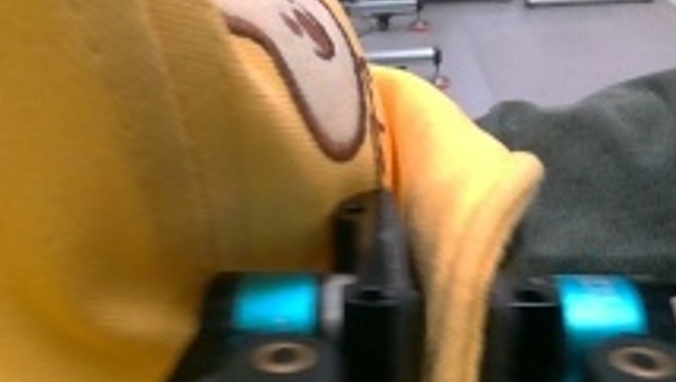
Operator: Let me know whether pixel (x=314, y=71) is farther from the camera than 78 millimeters.
Robot: yes
Operator: distance camera pixel (x=213, y=115)
(in mm) Roughly is fine.
Robot: approx. 104 millimeters
Operator: For this image, determine the depth of pixel (x=210, y=93). (in mm) Roughly is fine.
Robot: approx. 103 millimeters
Operator: which one is more distant pixel (x=380, y=320) or pixel (x=311, y=124)
Robot: pixel (x=311, y=124)
Operator: In this picture, how far from the camera is pixel (x=222, y=33), in mm? Roughly is fine.
Robot: approx. 102 millimeters
Operator: Can you measure pixel (x=200, y=137) to pixel (x=314, y=71), in mm? Roughly is fine.
Robot: approx. 33 millimeters
Operator: Next, the distance between pixel (x=311, y=124) and pixel (x=213, y=115). (in mm) Roughly is fine.
Robot: approx. 16 millimeters
